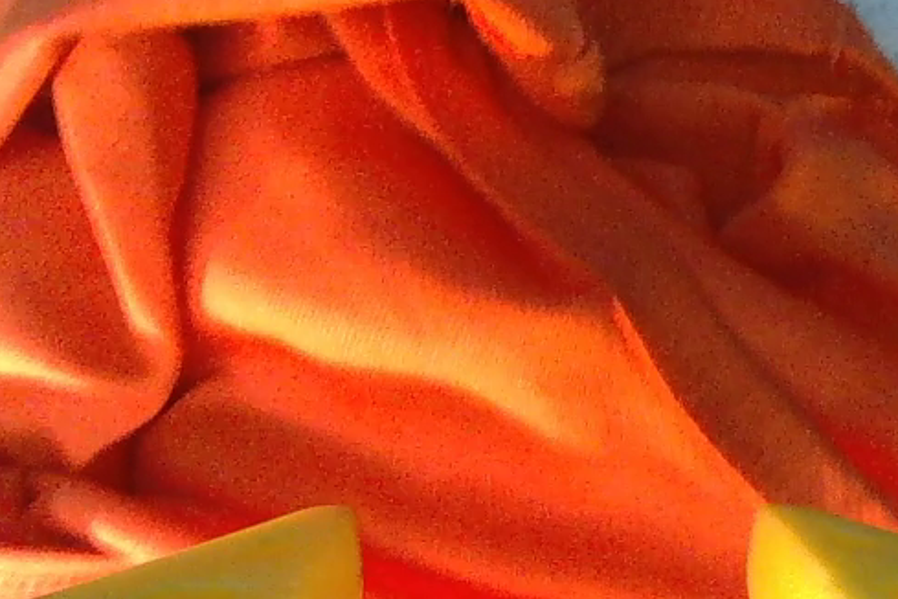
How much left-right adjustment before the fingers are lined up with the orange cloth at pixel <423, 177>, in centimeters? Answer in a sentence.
Centering the tool tip on the orange cloth at pixel <423, 177> calls for a sideways translation of 2.1 centimeters to the left.
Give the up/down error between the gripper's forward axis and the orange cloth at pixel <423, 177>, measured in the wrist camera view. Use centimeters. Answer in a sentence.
The end-effector-frame vertical offset from the gripper line to the orange cloth at pixel <423, 177> comes out to 3.5 centimeters up.
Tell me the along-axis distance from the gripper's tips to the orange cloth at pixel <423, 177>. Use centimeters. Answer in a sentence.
Ignoring sideways offset, the orange cloth at pixel <423, 177> is ahead of the fingertips along the tool axis by 4.4 centimeters.
